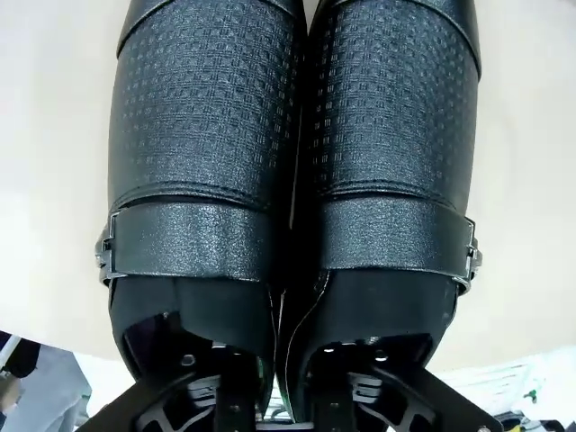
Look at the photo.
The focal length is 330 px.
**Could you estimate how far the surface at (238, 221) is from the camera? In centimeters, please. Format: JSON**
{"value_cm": 8.9}

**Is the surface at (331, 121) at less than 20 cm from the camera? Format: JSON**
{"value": true}

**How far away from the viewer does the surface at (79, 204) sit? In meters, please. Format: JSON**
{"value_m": 0.175}

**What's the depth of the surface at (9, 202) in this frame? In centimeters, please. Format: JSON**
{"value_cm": 17.2}

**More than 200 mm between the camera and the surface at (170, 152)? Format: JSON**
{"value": false}

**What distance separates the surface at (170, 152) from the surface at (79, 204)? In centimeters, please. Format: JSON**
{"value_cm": 12.5}

